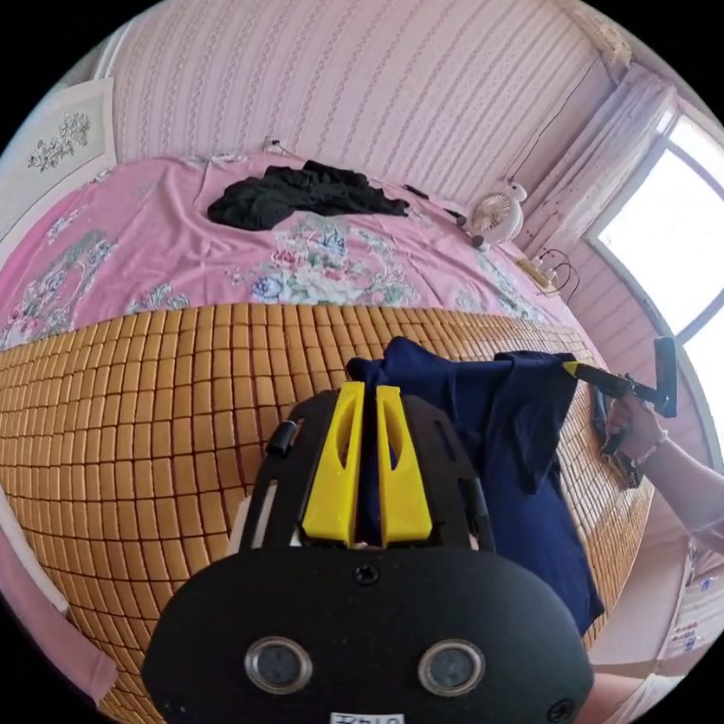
Operator: Who is nearer to the camera, the surface at [245, 315] or the surface at [441, 312]? Reply in plain English.
Robot: Should be the surface at [245, 315].
Operator: Can you measure the surface at [250, 234] to the surface at [245, 315]? Reply in plain English.
Robot: It comes to 248 mm.
Operator: How far do you reckon the surface at [441, 312] is from the surface at [256, 281]? Reply in plain English.
Robot: 372 mm
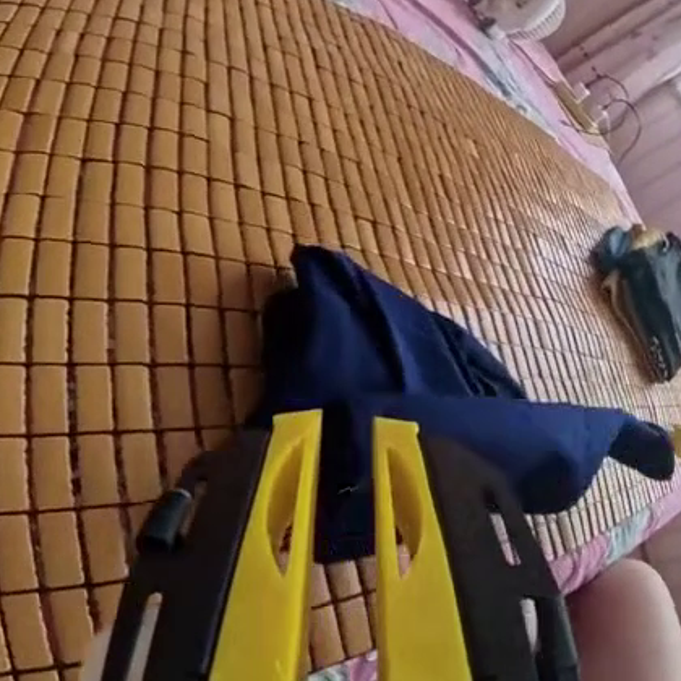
Operator: Who is nearer to the camera, the surface at [237, 15] or the surface at [81, 351]? Reply in plain English.
Robot: Should be the surface at [81, 351].
Operator: Can you measure the surface at [440, 597] to the surface at [237, 15]? Reply in plain English.
Robot: It comes to 653 mm.
Operator: How far do you reckon the surface at [587, 47] is from the surface at [81, 351]? Reply in plain English.
Robot: 2548 mm
